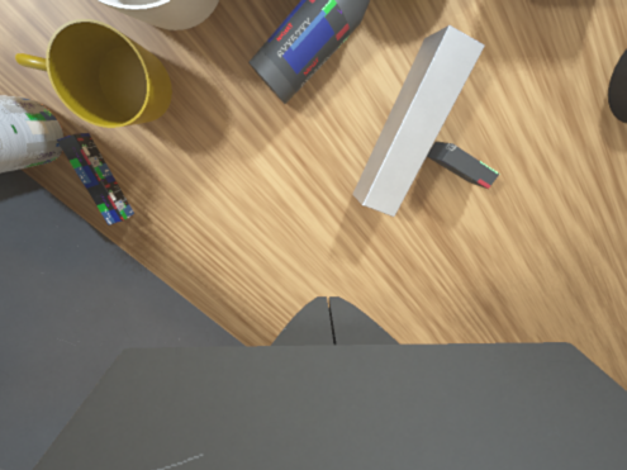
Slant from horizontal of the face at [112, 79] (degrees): 0°
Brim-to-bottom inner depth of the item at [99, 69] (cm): 6.7 cm
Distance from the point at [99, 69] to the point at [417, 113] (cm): 32.0 cm
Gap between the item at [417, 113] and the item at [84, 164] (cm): 26.8 cm
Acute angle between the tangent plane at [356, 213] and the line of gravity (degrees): 90°
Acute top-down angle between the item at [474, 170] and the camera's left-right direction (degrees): 29°
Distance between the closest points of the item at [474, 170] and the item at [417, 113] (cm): 2.4 cm
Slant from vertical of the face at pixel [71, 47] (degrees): 2°
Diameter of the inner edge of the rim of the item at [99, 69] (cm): 7.4 cm
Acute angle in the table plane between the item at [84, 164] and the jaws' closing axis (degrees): 74°
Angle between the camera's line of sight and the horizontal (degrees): 67°
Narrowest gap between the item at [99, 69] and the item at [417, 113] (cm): 22.5 cm
